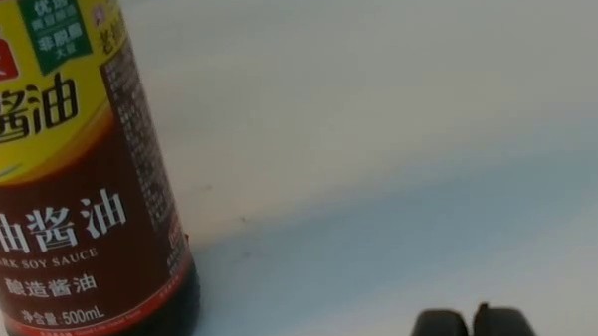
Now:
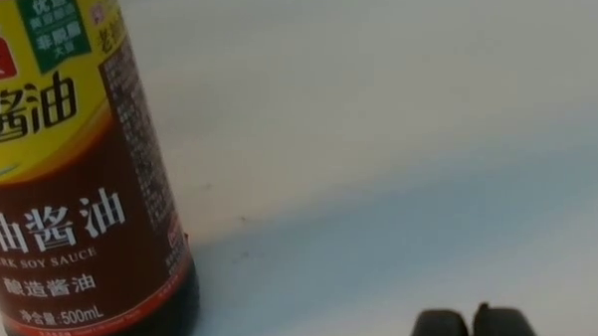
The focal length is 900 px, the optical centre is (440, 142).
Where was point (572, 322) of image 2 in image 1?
[571, 322]
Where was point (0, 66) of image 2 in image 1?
[2, 67]
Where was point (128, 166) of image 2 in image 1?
[129, 167]
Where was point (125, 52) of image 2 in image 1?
[126, 53]
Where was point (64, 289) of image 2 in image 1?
[65, 290]
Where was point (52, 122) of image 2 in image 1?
[53, 123]
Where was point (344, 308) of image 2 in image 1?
[344, 308]
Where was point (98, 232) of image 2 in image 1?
[99, 232]
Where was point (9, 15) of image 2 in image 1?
[11, 16]
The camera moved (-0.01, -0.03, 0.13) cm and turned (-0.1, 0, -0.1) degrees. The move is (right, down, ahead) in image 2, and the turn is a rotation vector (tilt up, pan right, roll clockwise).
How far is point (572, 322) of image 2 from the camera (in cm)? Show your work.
Match in image 1: (571, 322)
Lens distortion: small
With the camera's turn undone = (571, 322) rotated by (0.1, 0, 0.1) degrees = (571, 321)
Disparity in x = 571 - 572 = -1 px, too small to triangulate
Depth ~ 33.9 cm
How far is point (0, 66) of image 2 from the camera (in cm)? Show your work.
Match in image 1: (2, 67)
Lens distortion: small
With the camera's turn undone = (2, 67) rotated by (0.1, 0, 0.1) degrees = (2, 65)
Disparity in x = 2 - 0 = 2 px, too small to triangulate
Depth ~ 24.4 cm
